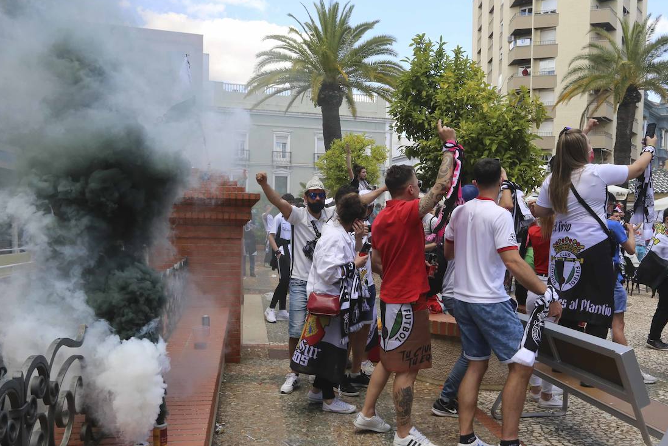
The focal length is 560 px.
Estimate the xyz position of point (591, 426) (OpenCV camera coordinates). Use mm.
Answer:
(2048, 1619, 4339)

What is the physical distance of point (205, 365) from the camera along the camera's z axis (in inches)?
177

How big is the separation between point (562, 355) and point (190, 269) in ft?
11.8

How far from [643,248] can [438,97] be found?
8116mm

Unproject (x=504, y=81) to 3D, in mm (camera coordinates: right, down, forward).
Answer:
(14617, -12065, 48049)

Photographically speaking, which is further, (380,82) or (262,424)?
(380,82)

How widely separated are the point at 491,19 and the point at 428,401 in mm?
56167

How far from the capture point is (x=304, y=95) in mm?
22837

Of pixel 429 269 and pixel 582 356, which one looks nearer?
pixel 582 356

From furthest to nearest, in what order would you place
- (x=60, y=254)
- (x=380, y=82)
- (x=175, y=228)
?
(x=380, y=82) → (x=175, y=228) → (x=60, y=254)

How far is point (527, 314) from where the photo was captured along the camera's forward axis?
194 inches

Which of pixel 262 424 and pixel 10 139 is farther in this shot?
pixel 262 424

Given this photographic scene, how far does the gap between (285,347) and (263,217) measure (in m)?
7.56

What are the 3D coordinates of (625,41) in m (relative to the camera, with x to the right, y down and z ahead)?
(12.53, -7.80, 24.00)

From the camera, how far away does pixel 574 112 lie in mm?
44461

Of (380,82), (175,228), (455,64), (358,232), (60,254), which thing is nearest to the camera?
(60,254)

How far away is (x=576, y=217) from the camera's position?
3.91 m

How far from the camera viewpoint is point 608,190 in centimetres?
506

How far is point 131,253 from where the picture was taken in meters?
3.59

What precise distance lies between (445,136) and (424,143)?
5.40m

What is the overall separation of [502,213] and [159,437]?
2387 mm

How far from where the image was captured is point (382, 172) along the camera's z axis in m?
29.5

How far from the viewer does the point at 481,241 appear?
144 inches
